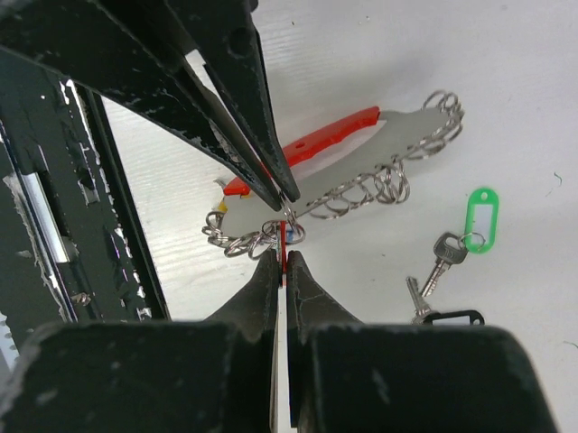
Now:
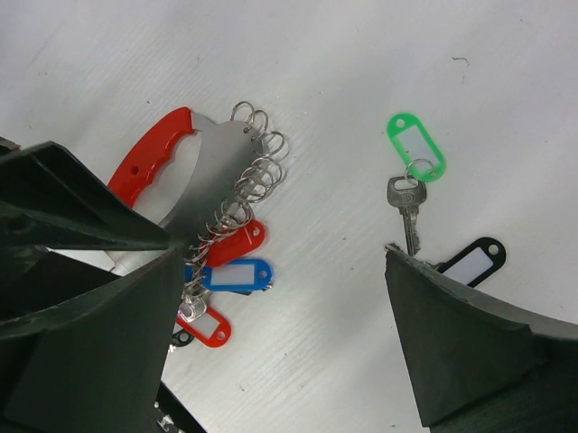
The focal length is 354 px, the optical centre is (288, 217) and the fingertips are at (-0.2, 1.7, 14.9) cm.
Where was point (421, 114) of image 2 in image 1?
[503, 199]
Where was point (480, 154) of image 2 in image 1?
[517, 254]
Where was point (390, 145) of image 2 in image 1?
[465, 208]
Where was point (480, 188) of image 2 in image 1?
[498, 277]
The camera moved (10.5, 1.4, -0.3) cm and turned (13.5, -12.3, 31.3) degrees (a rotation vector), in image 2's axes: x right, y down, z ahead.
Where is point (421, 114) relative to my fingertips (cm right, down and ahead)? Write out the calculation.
In image 1: (503, 199)
Lens distortion: small
With the camera's turn undone = (503, 199) rotated by (-13.5, 12.3, -31.3) degrees = (587, 135)
Shift in x = 587 - 421 = 166 px
Pixels from centre = 587 - 288 = 299 px
Depth = (focal length * move right - pixels from centre * move ahead) / shift = (354 * 10.5 - 299 * (-0.3)) / 166 = (3717 - (-89.7)) / 166 = 3806.7 / 166 = 22.9 cm
Right of the camera = (x - centre x) * depth / focal length = (421 - 288) * 22.9 / 354 = 8.6 cm
Down from the camera = (y - centre y) * depth / focal length = (114 - 217) * 22.9 / 354 = -6.7 cm
Offset = (right, down, depth) - fingertips = (8.6, -6.7, 22.9) - (-0.2, 1.7, 14.9) = (8.8, -8.4, 8.0) cm
Between the fingers? no
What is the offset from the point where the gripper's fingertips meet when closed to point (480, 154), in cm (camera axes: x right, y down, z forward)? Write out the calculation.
In image 1: (517, 254)
Lens distortion: small
With the camera's turn undone = (517, 254) rotated by (-13.5, 12.3, -31.3) degrees = (651, 176)
Shift in x = 651 - 480 = 171 px
Pixels from centre = 651 - 288 = 363 px
Depth = (focal length * move right - pixels from centre * move ahead) / shift = (354 * 10.5 - 363 * (-0.3)) / 171 = (3717 - (-108.9)) / 171 = 3825.9 / 171 = 22.4 cm
Right of the camera = (x - centre x) * depth / focal length = (480 - 288) * 22.4 / 354 = 12.1 cm
Down from the camera = (y - centre y) * depth / focal length = (154 - 217) * 22.4 / 354 = -4.0 cm
Offset = (right, down, depth) - fingertips = (12.1, -4.0, 22.4) - (-0.2, 1.7, 14.9) = (12.3, -5.7, 7.5) cm
Between the fingers? no
